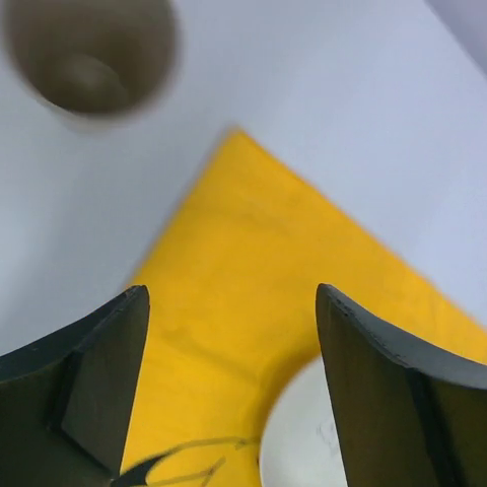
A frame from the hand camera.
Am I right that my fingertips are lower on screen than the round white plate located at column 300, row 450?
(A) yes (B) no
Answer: B
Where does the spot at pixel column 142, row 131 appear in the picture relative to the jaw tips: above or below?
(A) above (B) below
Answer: A
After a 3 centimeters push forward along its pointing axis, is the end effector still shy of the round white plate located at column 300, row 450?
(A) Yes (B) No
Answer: B
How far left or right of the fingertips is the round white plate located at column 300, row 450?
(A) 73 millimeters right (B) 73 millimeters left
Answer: A
